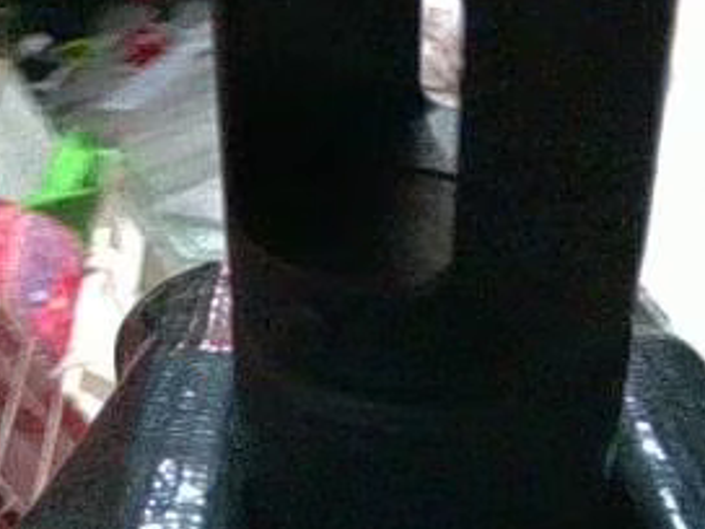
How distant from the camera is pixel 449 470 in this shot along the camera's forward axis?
0.06 metres

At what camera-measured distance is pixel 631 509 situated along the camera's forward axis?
0.207ft

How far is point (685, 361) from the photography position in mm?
72

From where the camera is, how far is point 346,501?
5.8 cm

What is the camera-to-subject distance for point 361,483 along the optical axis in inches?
2.27

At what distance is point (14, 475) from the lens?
2.390 ft

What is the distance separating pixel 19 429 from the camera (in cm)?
76.4
